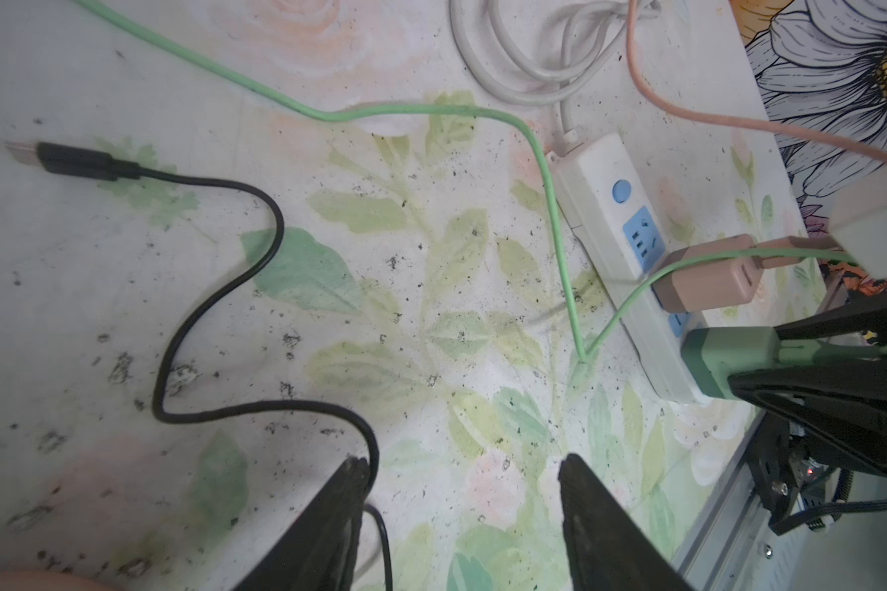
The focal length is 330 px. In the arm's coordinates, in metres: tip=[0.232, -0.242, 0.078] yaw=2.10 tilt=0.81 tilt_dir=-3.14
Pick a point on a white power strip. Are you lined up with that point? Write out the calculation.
White power strip: at (600, 195)
Going straight down, the gripper lands at: (390, 435)
Gap right in the picture ≈ 0.118 m
Gap up in the picture ≈ 0.125 m
Picture right, in the arm's axes = (cos(yaw), sin(yaw)) = (cos(2.10), sin(2.10)) = (-0.505, 0.863)
Picture up, in the arm's axes = (-sin(yaw), cos(yaw)) = (-0.863, -0.505)
Move = gap right × picture right + gap up × picture up = 0.118 × (-0.505, 0.863) + 0.125 × (-0.863, -0.505) = (-0.167, 0.039) m
Goal = tip + move = (0.232, -0.242) + (-0.167, 0.039) = (0.065, -0.203) m
Length of the move = √((-0.167)² + 0.039²) = 0.171 m
Lined up (within 0.02 m)? 0.171 ≥ 0.02, so no
